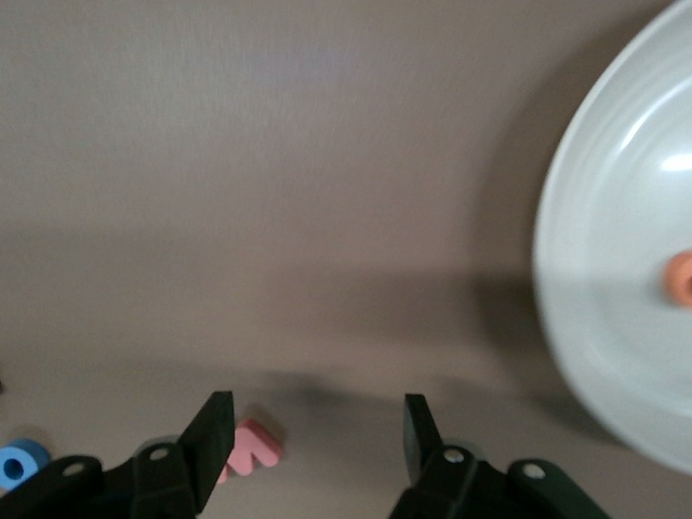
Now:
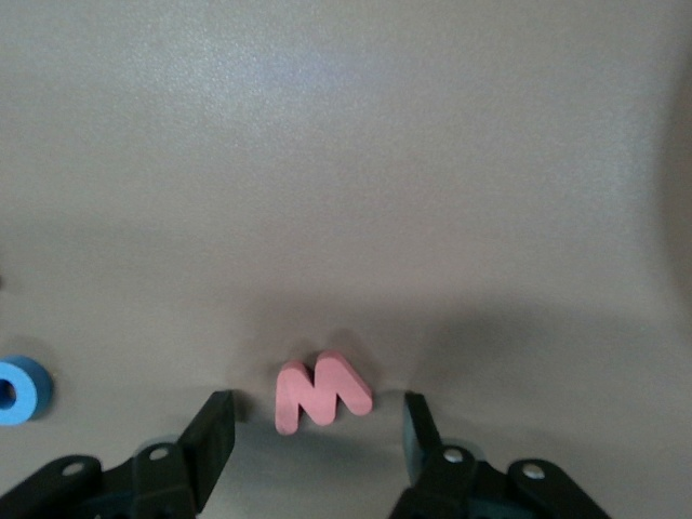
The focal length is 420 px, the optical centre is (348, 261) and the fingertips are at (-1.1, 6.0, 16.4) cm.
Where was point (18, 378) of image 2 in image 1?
[23, 458]
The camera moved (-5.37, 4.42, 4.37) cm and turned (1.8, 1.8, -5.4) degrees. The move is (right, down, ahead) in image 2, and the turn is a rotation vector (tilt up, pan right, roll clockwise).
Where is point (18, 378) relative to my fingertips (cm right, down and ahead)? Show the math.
In image 1: (23, 458)
Lens distortion: small
Without the rotation = (23, 458) rotated by (-1.8, -1.8, 5.4) degrees = (-22, 446)
Shift in y = 446 - 378 = 68 px
Pixels from centre = 446 - 261 = 185 px
Depth = (focal length * move down - pixels from centre * move ahead) / shift = (420 * 4.42 - 185 * 4.37) / 68 = (1856.4 - 808.45) / 68 = 1047.95 / 68 = 15.4 cm
Right of the camera: about -12.3 cm
Down from the camera: about 4.4 cm
Offset = (right, down, depth) - fingertips = (-12.3, 4.4, 15.4) - (-1.1, 6.0, 16.4) = (-11.2, -1.6, -1.0) cm
Between the fingers? no
